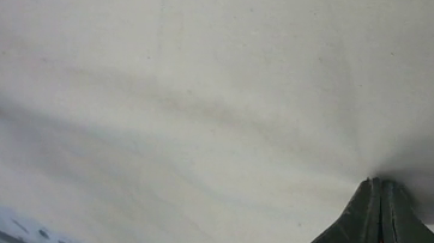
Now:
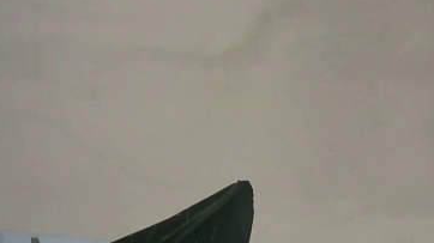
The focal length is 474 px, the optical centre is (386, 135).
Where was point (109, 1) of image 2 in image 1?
[221, 92]
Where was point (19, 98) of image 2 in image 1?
[131, 170]
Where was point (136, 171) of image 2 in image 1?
out of view
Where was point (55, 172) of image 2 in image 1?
out of view
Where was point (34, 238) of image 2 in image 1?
out of view
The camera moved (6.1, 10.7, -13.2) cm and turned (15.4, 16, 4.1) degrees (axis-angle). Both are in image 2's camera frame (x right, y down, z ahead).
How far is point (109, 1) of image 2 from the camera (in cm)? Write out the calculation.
Match in image 1: (221, 92)
Lens distortion: small
Without the rotation = (221, 92) rotated by (-15.4, -16, -4.1) degrees = (48, 244)
Disparity in y = 244 - 1 = 243 px
Pixels from centre = 244 - 135 = 109 px
Depth = (focal length * move down - pixels from centre * move ahead) / disparity = (474 * 10.7 - 109 * (-13.2)) / 243 = (5071.8 - (-1438.8)) / 243 = 6510.6 / 243 = 26.8 cm
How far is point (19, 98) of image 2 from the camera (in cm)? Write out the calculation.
Match in image 1: (131, 170)
Lens distortion: too large to triangulate
Depth by eye ~ 30.5 cm
